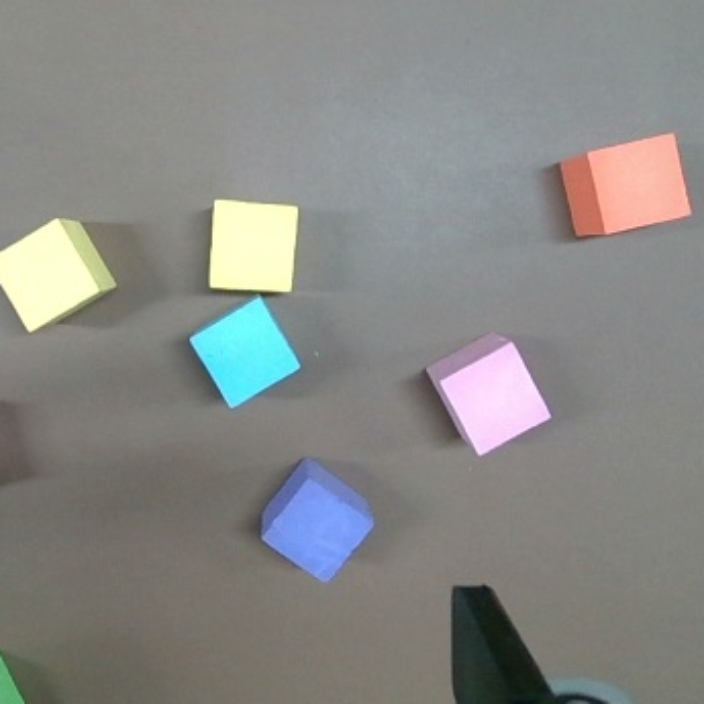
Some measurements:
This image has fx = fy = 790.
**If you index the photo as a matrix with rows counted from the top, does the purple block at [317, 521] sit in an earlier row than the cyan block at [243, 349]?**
No.

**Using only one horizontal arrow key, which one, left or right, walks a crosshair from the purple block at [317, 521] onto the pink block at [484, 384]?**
Right.

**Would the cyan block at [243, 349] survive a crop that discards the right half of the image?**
Yes.

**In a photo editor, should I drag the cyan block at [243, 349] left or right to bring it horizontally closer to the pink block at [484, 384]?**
Right.

